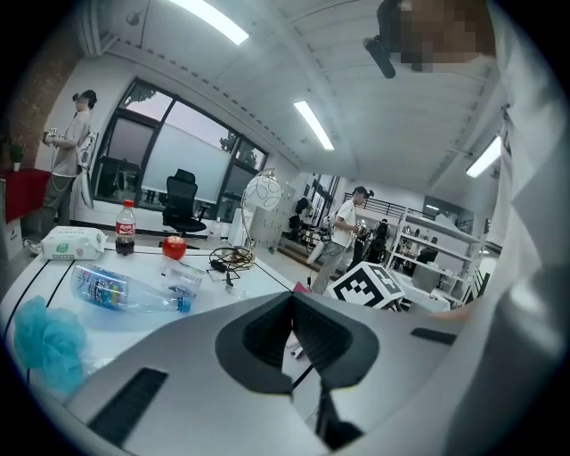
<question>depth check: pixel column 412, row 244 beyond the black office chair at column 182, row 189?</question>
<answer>yes</answer>
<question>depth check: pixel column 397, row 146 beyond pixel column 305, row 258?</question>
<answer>no</answer>
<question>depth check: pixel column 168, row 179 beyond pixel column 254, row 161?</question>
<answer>no</answer>
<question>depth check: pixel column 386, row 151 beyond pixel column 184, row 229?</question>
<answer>yes</answer>
